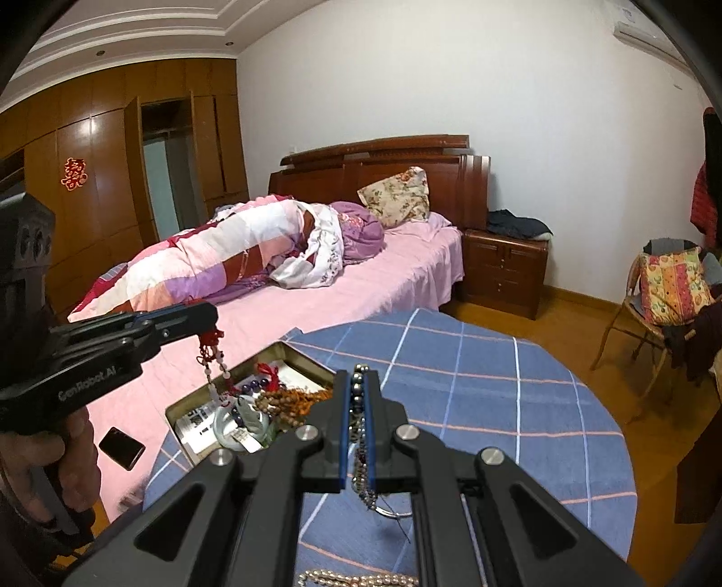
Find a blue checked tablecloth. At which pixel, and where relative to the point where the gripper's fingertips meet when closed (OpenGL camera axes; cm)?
[497,406], offset (18.0, -8.5, -16.7)

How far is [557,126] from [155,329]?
2088 mm

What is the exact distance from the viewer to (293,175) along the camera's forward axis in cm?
232.7

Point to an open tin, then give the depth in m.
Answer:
(289,350), 0.383 m

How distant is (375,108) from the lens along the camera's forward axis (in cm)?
177.1

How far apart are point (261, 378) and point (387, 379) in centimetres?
17.8

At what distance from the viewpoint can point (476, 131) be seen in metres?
1.456

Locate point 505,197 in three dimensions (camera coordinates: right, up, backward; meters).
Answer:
(1.047, 0.761, -1.571)

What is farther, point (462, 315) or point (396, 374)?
point (462, 315)

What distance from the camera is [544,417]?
0.260m

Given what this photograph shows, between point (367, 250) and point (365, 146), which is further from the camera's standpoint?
point (365, 146)

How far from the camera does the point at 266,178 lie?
2789mm

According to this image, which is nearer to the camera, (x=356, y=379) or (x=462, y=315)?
(x=356, y=379)

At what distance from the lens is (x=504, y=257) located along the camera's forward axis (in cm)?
140.6

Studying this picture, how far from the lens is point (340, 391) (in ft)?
0.334

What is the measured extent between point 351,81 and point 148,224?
2212 mm

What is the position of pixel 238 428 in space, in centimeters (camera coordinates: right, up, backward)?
(-13.8, -14.5, -29.4)

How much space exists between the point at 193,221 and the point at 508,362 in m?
3.402

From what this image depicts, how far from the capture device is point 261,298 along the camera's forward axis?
38.31 inches
